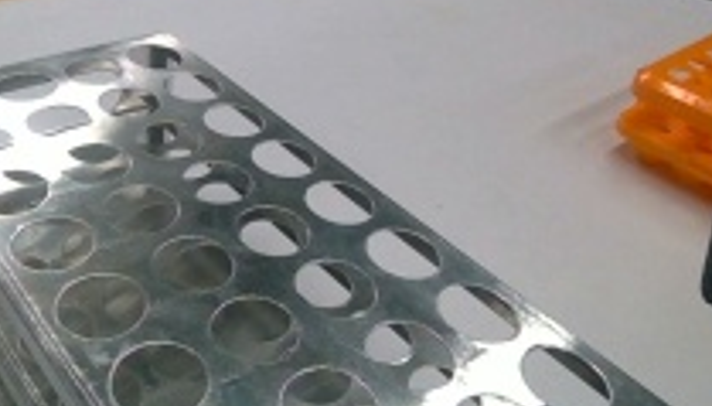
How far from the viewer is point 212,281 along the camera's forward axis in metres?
0.17

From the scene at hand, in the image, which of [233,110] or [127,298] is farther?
[233,110]

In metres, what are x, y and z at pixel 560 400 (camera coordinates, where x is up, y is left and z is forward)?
(-0.040, -0.041, 0.159)

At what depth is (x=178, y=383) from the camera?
14.1 centimetres

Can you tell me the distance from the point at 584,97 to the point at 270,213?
0.30m

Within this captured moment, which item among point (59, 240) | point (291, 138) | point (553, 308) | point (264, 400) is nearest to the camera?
point (264, 400)

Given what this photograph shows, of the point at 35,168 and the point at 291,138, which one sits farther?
the point at 291,138

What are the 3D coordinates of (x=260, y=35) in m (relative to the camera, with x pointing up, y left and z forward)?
(0.102, 0.058, 0.441)

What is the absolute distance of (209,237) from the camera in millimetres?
176

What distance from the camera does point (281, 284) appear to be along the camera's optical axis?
0.17 m

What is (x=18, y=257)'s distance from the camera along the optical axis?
0.16 metres

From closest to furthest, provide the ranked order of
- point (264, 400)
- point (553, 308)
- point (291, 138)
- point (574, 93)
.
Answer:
point (264, 400), point (291, 138), point (553, 308), point (574, 93)

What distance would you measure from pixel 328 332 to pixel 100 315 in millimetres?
48

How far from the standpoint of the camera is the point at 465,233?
0.32 meters

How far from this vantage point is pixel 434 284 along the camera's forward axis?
0.18m

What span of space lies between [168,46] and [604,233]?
20.4 cm

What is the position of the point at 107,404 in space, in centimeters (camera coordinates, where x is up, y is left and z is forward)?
(-3.7, 4.6, 13.4)

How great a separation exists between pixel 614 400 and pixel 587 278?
0.505 ft

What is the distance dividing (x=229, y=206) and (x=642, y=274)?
19.9cm

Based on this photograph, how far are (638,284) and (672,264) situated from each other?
0.03 metres

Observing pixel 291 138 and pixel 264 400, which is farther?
pixel 291 138

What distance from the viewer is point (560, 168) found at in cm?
37.6

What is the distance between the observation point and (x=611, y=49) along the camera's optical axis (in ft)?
1.68
